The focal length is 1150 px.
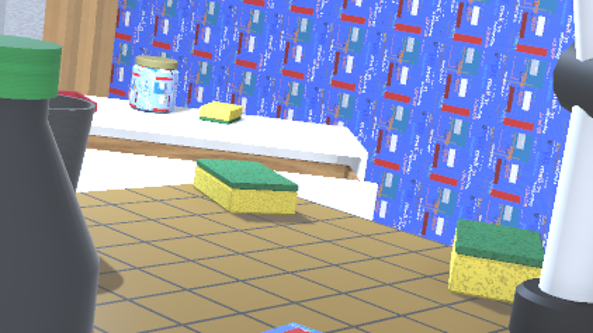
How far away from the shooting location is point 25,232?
289mm

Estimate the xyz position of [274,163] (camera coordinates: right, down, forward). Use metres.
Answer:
(-0.039, -0.005, 2.036)

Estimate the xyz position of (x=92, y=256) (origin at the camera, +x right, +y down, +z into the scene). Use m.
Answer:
(-0.055, 0.024, 0.309)

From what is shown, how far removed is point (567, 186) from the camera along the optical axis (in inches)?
28.52

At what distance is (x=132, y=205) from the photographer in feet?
3.163

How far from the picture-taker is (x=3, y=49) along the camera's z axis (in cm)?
28.7

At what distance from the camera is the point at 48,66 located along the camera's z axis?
0.296m

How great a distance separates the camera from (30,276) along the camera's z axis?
28.8cm

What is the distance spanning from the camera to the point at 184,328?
678mm

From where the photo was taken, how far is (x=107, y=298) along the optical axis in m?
0.712

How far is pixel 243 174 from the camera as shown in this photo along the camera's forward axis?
3.342 feet
